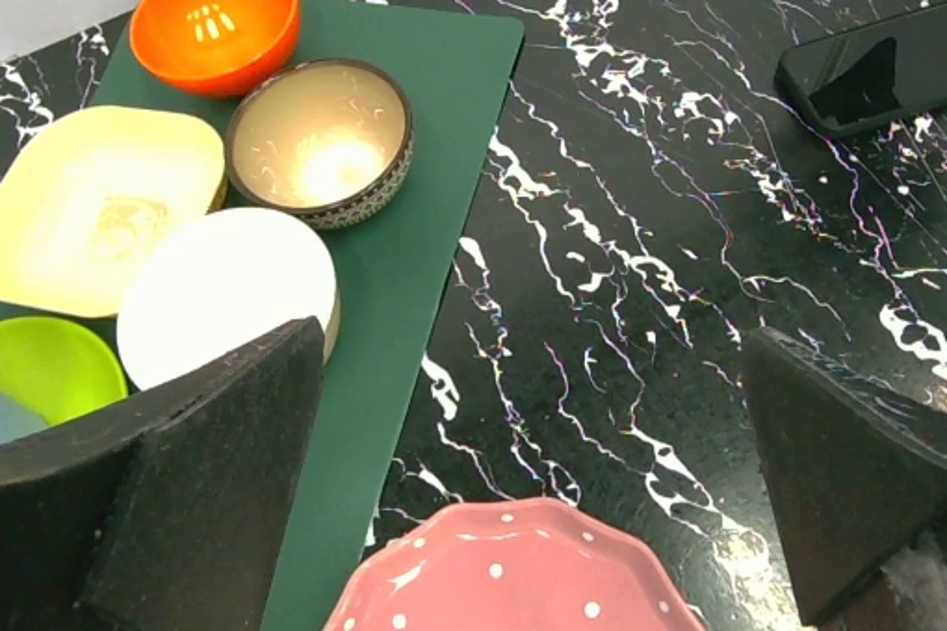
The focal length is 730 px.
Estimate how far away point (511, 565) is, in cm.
35.5
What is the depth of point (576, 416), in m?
0.400
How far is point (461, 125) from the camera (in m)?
0.495
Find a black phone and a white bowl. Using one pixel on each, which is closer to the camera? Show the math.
Black phone: at (879, 73), depth ≈ 48.5 cm
White bowl: at (238, 271), depth ≈ 40.7 cm
Depths: 40.7 < 48.5
Closer to the camera: white bowl
